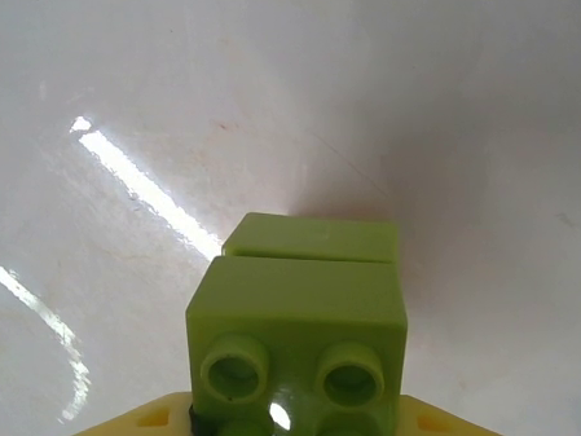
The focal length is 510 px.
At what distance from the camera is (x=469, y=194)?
136 mm

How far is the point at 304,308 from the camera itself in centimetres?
7.5

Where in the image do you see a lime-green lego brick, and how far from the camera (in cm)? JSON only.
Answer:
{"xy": [295, 408], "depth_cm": 7.6}

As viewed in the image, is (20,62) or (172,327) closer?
(20,62)

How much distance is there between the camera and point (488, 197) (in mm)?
135

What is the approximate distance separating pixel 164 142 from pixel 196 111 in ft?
0.045

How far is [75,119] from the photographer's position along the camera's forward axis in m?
0.152

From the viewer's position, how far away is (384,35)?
12.7cm

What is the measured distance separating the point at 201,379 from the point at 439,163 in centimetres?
8.8

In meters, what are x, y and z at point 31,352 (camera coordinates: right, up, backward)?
(-0.099, -0.051, -0.190)

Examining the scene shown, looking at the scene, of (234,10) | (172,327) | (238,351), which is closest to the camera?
(238,351)

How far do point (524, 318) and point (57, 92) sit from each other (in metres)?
0.151

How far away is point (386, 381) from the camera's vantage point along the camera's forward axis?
0.074 meters

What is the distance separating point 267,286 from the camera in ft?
0.265

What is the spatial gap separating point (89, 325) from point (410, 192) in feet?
0.396

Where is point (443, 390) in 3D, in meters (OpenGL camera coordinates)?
(0.048, -0.055, -0.159)

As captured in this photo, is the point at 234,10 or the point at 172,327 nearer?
the point at 234,10

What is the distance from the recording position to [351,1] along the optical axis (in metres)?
0.126
